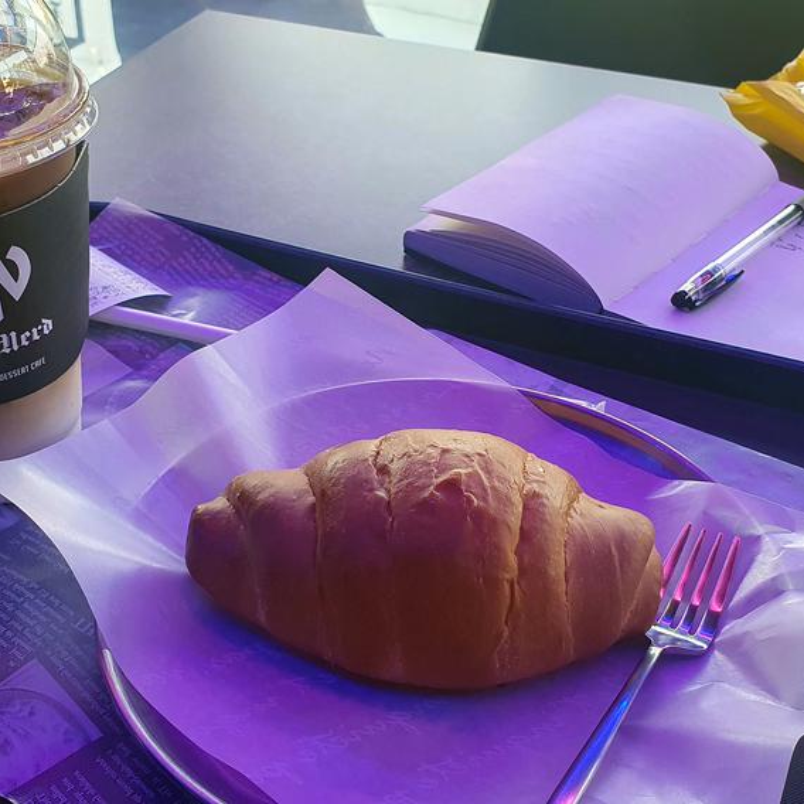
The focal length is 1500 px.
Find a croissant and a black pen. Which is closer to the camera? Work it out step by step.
Croissant: pixel (429, 558), depth ≈ 47.3 cm
Black pen: pixel (746, 251), depth ≈ 71.3 cm
Compare the depths: 47.3 < 71.3
Closer: croissant
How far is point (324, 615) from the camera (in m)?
0.478
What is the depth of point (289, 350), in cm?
58.8
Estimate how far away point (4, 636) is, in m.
0.499
